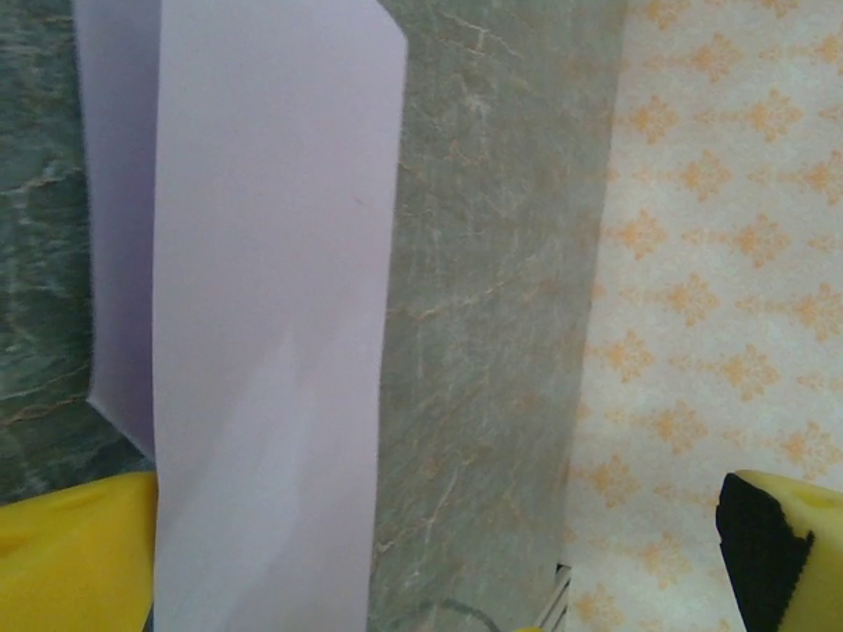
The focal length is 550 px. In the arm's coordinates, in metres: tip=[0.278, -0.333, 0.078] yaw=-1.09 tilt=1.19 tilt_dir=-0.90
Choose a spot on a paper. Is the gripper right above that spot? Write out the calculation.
Paper: pixel (266, 311)
Where the gripper would land: (245, 450)
Error right in the image: about 0.012 m
Error up in the image: about 0.025 m
Image right, in the arm's axes = (cos(yaw), sin(yaw)) = (cos(-1.09), sin(-1.09)) = (0.462, -0.887)
Image up, in the arm's axes = (-sin(yaw), cos(yaw)) = (0.887, 0.462)
Move = error right * image right + error up * image up = 0.012 * (0.462, -0.887) + 0.025 * (0.887, 0.462) = (0.028, 0.001) m
Goal = tip + move = (0.278, -0.333) + (0.028, 0.001) = (0.306, -0.332) m
Length of the move = sqrt(0.028^2 + 0.001^2) = 0.028 m
Lined up (within 0.02 m)? 0.028 >= 0.02, so no
